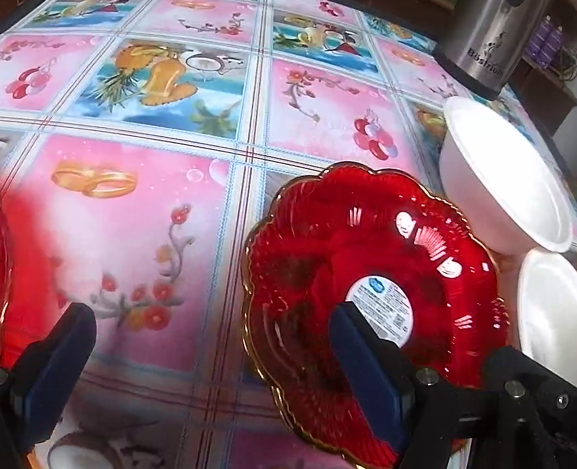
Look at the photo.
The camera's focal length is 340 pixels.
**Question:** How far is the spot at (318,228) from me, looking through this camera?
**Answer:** 186 mm.

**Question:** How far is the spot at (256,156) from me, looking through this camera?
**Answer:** 215 mm.

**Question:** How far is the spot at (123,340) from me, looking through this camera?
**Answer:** 134 mm.

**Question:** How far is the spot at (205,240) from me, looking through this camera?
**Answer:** 173 mm.

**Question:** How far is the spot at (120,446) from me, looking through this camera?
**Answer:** 110 mm.

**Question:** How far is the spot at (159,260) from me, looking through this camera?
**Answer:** 160 mm.

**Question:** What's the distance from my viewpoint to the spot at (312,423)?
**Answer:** 120 mm.

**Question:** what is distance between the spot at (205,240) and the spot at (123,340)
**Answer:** 66 mm.

